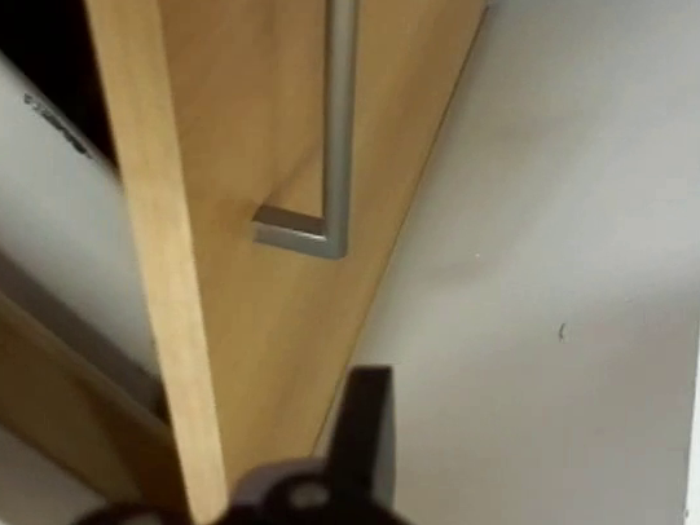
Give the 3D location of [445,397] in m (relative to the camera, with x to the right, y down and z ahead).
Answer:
(0.059, 0.083, 0.576)

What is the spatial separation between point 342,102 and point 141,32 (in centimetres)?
7.6

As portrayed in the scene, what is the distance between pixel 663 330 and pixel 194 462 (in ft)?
0.868

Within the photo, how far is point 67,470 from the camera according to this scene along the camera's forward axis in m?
0.480

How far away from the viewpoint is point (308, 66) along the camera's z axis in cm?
35.4

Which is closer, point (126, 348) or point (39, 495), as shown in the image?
point (39, 495)

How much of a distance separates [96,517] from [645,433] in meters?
0.399

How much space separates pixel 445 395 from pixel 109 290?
21.3cm

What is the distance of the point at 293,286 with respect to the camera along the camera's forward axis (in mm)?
412

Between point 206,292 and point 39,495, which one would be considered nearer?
point 206,292

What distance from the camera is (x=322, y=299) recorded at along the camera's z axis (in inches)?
18.69

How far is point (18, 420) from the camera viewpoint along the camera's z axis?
1.552 feet

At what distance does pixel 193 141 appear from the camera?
0.271m

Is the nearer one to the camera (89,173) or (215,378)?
(215,378)

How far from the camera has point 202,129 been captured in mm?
275

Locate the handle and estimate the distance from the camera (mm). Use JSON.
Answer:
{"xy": [343, 60], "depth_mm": 286}

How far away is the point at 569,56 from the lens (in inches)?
30.47

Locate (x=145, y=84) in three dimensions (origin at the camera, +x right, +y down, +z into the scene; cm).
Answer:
(-5.1, -4.5, 24.9)
